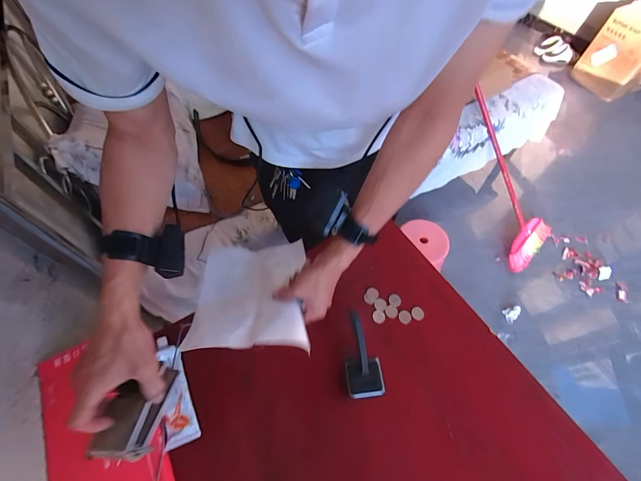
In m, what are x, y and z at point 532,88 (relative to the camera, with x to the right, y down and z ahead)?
(0.904, -0.650, 1.269)

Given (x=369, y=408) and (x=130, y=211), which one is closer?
(x=130, y=211)

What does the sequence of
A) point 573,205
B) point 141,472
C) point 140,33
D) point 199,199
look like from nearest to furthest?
point 140,33 < point 141,472 < point 199,199 < point 573,205

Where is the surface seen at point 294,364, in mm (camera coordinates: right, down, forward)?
(-48, 234, 560)

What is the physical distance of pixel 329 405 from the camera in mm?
529

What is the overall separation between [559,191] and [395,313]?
1609 millimetres

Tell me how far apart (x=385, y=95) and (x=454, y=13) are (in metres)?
0.094

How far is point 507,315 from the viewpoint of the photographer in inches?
49.36

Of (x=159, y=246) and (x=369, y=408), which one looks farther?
(x=369, y=408)

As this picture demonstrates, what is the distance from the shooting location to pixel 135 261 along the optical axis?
1.233 ft

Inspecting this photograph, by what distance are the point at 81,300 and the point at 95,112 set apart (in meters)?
0.667

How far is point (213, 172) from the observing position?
1.063m

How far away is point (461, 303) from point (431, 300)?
0.195 ft

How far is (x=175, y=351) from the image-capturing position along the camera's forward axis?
0.537 meters

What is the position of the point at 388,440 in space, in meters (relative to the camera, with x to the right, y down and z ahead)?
(0.116, 0.340, 0.506)

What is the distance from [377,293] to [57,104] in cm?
127.1

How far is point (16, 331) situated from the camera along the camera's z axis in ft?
1.666

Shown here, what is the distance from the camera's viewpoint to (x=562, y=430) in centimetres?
49.9

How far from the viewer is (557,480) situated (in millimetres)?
464

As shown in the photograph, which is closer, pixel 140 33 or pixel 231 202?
pixel 140 33

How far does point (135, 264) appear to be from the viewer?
0.376m

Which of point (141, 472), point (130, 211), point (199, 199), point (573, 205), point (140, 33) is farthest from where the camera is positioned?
point (573, 205)

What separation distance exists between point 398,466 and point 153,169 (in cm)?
58.8
